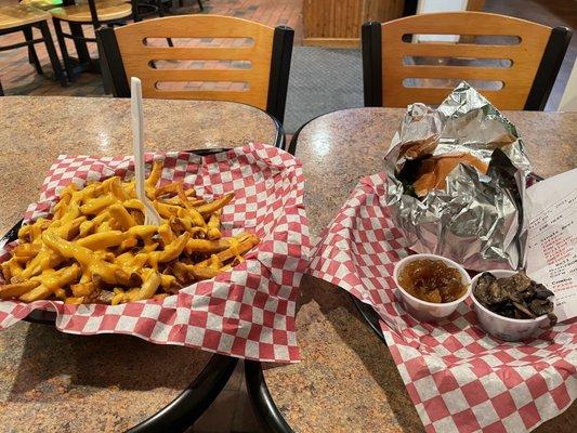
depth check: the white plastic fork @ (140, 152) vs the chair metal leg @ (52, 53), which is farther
The chair metal leg is the more distant one.
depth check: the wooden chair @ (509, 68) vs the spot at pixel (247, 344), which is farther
The wooden chair @ (509, 68) is the more distant one.
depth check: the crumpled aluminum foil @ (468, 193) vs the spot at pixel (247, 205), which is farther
The spot at pixel (247, 205) is the more distant one.
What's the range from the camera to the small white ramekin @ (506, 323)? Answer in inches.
Maybe 27.8 inches.
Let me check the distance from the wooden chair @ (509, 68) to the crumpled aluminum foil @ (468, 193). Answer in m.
Roughly 0.577 meters.
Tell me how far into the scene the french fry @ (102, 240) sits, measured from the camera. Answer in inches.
Roughly 29.2 inches.
